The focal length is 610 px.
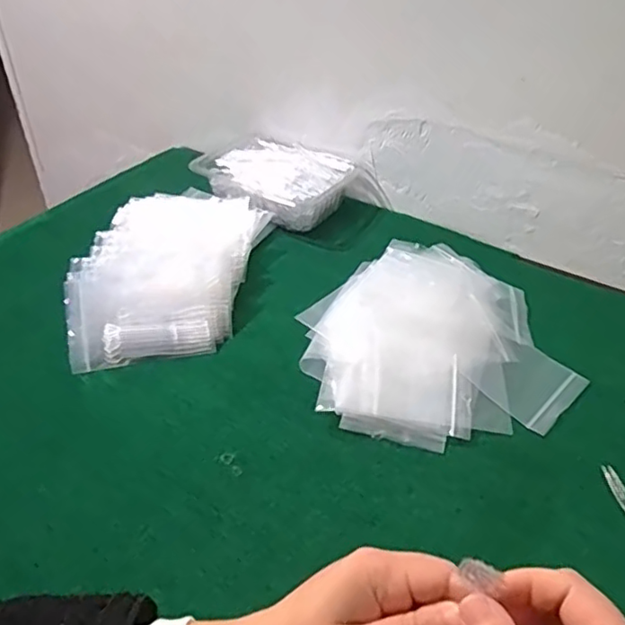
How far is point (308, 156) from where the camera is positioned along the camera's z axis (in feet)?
2.392

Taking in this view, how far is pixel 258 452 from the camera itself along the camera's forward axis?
1.520 feet

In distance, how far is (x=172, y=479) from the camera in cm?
44.4

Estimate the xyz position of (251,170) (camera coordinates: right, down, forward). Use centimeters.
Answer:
(-7.1, -16.6, 71.3)

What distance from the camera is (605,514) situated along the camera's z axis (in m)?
0.421

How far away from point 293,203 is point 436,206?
0.168 m

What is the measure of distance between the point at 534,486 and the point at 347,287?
0.793 ft

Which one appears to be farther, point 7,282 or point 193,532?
point 7,282

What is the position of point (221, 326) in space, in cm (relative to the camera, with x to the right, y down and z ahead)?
(-8.2, 1.2, 55.5)

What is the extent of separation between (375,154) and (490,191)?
13.9cm

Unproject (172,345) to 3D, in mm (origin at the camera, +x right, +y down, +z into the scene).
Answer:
(-122, 28, 539)

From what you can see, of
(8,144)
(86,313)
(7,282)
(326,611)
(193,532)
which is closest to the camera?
(326,611)

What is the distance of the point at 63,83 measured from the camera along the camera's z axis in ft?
3.141

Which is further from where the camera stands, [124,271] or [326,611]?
[124,271]

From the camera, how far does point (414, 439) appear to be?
0.464 m

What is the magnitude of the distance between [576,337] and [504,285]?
0.277 feet

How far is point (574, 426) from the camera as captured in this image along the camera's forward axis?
18.83 inches

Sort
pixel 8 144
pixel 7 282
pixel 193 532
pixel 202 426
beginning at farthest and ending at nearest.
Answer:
1. pixel 8 144
2. pixel 7 282
3. pixel 202 426
4. pixel 193 532

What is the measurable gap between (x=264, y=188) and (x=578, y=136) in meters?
0.324

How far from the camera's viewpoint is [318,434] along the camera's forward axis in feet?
1.547

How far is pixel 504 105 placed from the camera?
0.599m

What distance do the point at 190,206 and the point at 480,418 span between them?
1.240ft

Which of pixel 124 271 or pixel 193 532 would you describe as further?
pixel 124 271
